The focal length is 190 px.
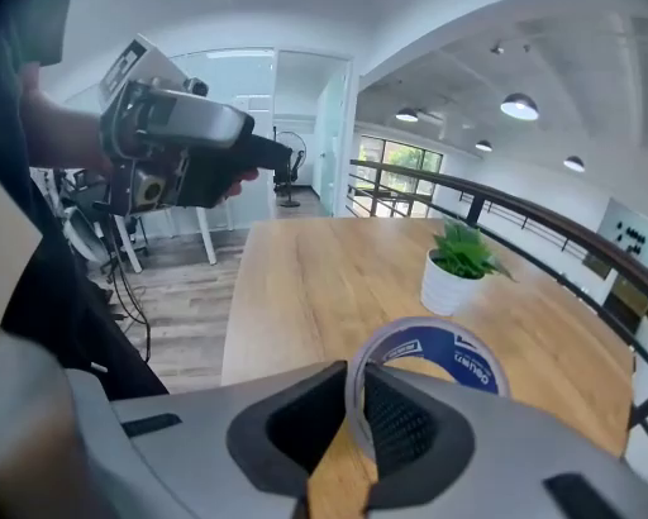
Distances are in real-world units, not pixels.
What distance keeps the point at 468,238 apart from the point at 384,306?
197mm

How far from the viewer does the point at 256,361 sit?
239mm

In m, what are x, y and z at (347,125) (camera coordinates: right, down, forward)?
(0.262, -1.824, 2.329)

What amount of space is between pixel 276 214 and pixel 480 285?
11.127 ft

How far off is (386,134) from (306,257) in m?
5.666

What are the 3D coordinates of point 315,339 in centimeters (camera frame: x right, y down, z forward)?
(-1.4, 11.9, 27.2)

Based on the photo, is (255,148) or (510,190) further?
(510,190)

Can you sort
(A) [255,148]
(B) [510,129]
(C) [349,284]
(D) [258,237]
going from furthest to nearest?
1. (B) [510,129]
2. (D) [258,237]
3. (C) [349,284]
4. (A) [255,148]

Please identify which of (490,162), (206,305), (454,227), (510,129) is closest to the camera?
(454,227)

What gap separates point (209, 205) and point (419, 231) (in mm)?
700

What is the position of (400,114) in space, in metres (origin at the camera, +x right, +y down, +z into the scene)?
(1.697, -3.540, 3.787)

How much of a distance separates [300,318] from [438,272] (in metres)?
0.239

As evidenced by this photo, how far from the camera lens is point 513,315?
28.8 centimetres

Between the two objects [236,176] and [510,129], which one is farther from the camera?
[510,129]

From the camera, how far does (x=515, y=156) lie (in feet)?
11.646

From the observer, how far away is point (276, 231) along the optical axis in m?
0.623

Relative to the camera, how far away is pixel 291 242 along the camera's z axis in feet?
1.820

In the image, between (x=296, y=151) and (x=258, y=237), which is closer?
(x=258, y=237)

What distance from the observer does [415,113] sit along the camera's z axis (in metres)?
3.752

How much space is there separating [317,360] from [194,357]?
1179mm

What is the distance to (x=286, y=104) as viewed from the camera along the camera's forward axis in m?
3.933

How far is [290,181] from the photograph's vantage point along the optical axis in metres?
4.716

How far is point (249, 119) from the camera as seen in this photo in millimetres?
104
